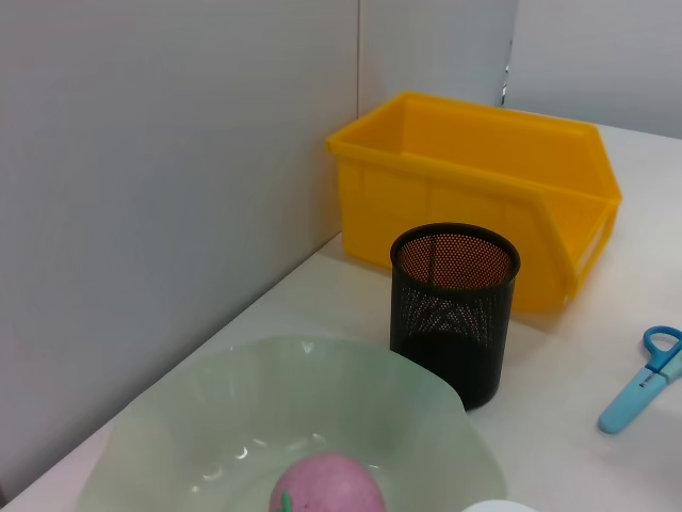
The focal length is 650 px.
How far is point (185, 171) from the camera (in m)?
0.444
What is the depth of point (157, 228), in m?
0.438
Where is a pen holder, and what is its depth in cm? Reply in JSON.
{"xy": [455, 309], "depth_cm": 39.7}
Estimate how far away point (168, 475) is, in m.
0.381
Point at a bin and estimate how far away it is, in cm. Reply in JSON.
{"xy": [480, 181], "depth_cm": 48.2}
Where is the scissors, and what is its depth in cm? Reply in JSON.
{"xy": [639, 382], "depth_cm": 45.7}
